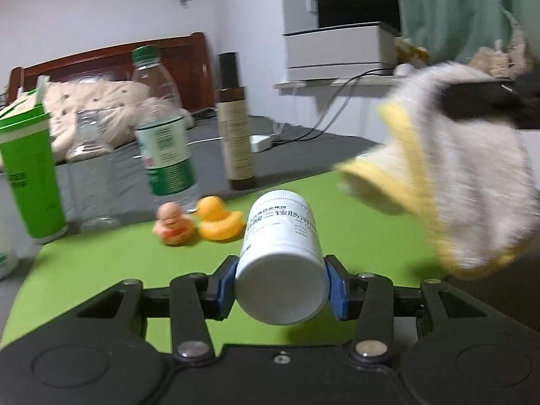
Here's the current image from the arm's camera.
Of the two, the white pill bottle at 282,255 and the green tumbler at 30,173, the farther is the green tumbler.
The z-distance from the camera to the brown spray bottle at 236,128 is 16 inches.
The depth of the green mat at 359,218 is 13 inches.
